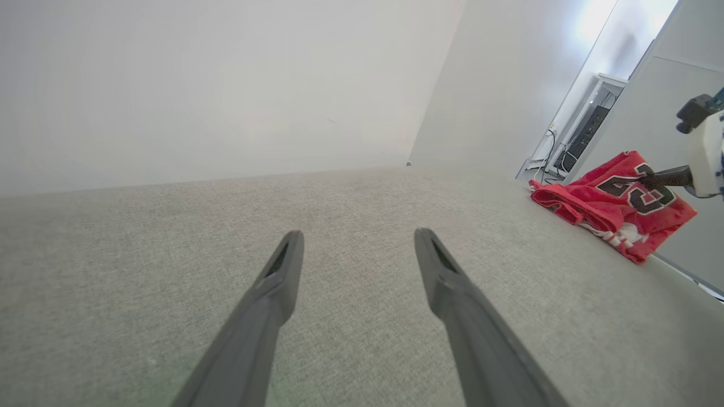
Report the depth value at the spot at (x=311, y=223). ~9 in.
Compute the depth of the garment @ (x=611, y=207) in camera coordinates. ~15 in.
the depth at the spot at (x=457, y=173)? ~18 in.
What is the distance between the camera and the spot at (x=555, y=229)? ~14 in.
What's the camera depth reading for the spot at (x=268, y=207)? ~10 in.
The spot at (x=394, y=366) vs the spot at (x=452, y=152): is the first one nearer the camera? Yes.
